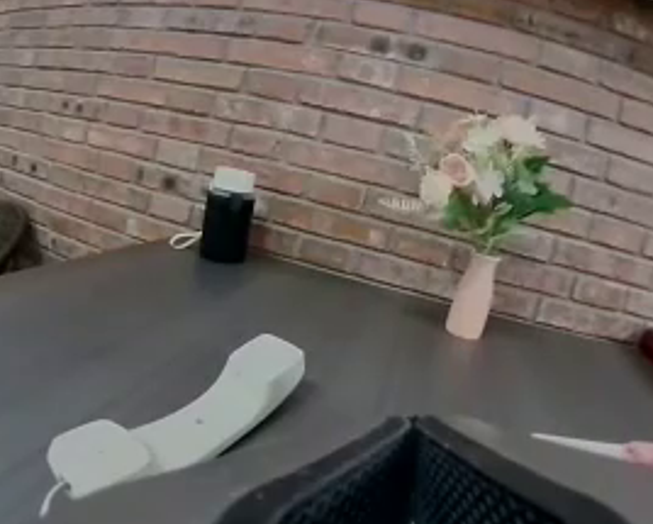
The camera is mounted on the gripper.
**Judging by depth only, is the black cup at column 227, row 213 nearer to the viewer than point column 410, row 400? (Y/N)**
N.

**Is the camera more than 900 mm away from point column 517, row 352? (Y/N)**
N.

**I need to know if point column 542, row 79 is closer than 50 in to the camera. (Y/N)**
Y.

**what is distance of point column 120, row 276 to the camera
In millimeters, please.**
494 mm.

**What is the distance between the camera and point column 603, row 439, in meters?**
0.299 m.

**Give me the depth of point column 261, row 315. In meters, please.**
0.479 m.

